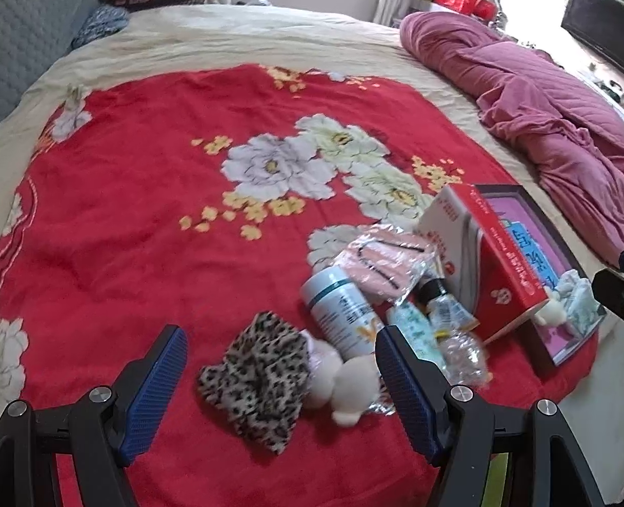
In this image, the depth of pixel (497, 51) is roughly 82.3 centimeters.
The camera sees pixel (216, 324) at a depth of 27.0 centimeters.
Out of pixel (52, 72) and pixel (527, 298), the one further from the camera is pixel (52, 72).
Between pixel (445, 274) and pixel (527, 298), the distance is 10.8 centimeters.
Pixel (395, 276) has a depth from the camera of 31.0 centimeters.
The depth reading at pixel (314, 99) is 58.5 centimeters.
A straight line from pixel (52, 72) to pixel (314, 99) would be 76.0 centimeters long.
